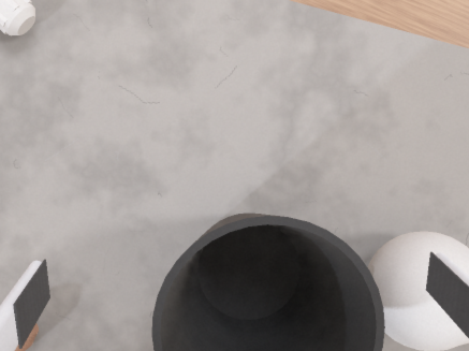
State the gripper-frame displacement from the fingertips to the bulb seen at (x=423, y=313).
Right by 0.080 m, down by 0.044 m, forward by 0.053 m.
State the gripper-frame displacement from the fingertips to the cup seen at (x=268, y=308).
Right by 0.023 m, down by 0.066 m, forward by 0.097 m.
State the gripper-frame displacement from the fingertips to the point at (x=363, y=136).
Right by 0.069 m, up by 0.017 m, forward by 0.116 m.
